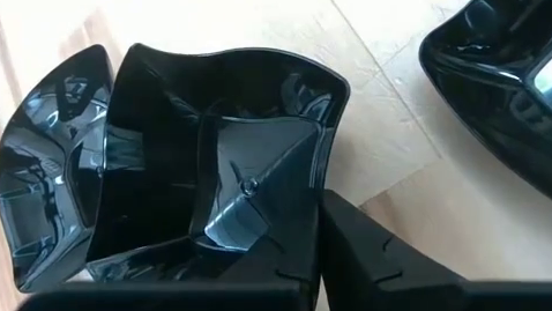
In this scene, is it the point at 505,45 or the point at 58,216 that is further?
the point at 58,216

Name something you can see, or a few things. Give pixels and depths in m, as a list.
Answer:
- square plate [218, 165]: 0.134 m
- rounded plate [43, 179]: 0.162 m

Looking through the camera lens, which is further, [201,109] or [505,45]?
[201,109]

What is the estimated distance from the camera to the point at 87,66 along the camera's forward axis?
0.153 m

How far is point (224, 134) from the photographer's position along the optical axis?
0.132 metres

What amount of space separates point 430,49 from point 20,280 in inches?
7.34

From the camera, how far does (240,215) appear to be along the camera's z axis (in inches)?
5.15

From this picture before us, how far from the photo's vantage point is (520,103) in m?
0.089

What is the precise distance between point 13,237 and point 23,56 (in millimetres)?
110

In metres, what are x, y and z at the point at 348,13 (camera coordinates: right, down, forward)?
(0.026, -0.052, 0.134)

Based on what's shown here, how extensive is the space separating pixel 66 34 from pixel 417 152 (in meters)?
0.189

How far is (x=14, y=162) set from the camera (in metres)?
0.169

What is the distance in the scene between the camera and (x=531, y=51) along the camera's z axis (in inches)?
3.68

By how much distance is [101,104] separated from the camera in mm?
149

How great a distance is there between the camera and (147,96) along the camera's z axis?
0.132 metres

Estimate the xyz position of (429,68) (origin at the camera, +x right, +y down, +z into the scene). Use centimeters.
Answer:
(4.1, -2.3, 9.8)

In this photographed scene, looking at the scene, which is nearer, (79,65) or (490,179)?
(490,179)

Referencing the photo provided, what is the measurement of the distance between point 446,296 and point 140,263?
0.378 ft
